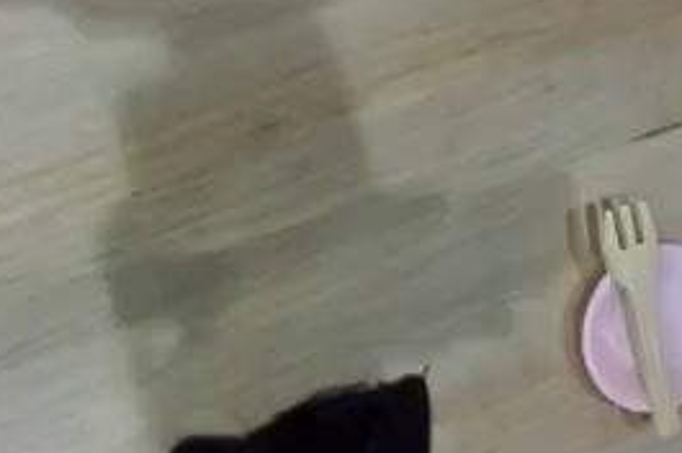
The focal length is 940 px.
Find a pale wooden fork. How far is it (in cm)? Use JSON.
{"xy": [626, 217], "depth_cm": 41.0}
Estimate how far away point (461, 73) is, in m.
0.391
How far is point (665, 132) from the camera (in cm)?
42.6
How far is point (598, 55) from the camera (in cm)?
40.8
